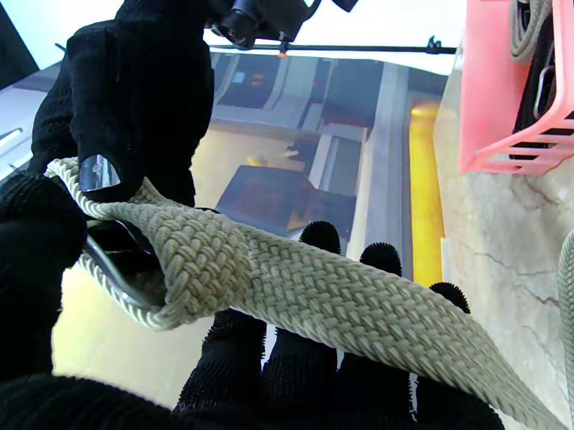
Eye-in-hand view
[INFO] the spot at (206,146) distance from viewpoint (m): 0.74
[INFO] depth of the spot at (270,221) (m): 0.59
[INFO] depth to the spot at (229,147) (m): 0.74
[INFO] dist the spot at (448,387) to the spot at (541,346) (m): 0.29
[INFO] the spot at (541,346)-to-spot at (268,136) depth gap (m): 0.49
